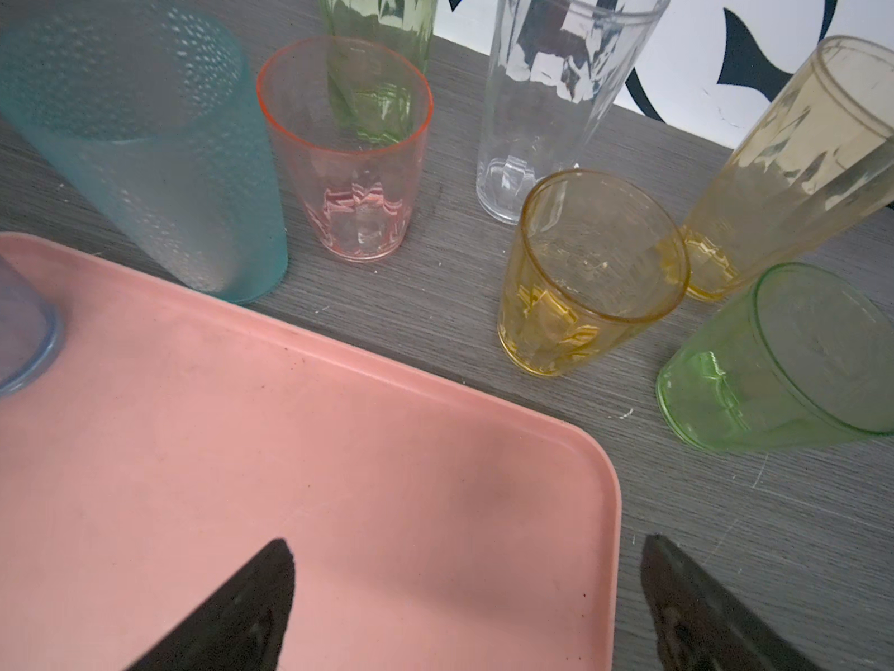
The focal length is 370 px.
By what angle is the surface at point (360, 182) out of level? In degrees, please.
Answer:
82 deg
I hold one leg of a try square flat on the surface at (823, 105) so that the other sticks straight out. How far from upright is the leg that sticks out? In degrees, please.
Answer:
80 deg
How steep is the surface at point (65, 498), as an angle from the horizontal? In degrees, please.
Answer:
1 deg
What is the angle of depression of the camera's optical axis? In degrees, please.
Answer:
62 deg
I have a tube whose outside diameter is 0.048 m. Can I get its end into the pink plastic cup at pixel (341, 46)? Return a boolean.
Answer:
true
